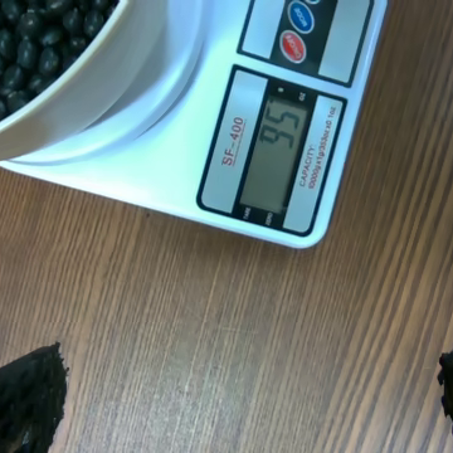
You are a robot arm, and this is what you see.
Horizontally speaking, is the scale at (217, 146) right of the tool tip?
No.
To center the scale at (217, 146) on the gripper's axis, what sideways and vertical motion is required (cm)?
Left by 2.1 centimetres / up by 2.4 centimetres.
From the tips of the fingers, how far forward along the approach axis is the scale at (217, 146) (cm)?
Around 11.3 centimetres.
